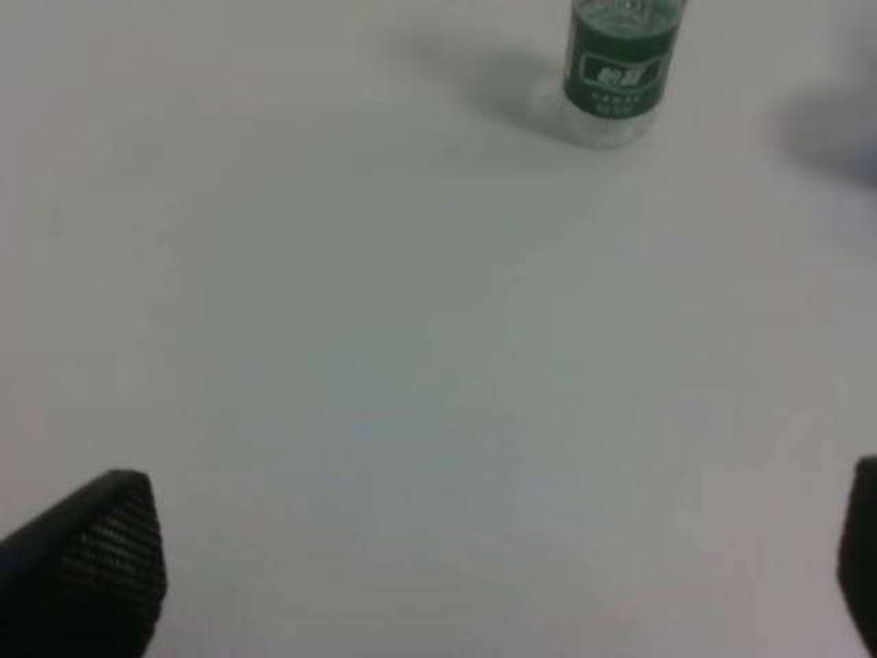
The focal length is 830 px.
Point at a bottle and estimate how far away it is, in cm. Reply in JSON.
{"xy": [622, 40], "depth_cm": 41.1}
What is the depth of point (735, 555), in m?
0.326
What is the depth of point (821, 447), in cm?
35.6
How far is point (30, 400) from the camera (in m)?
0.368
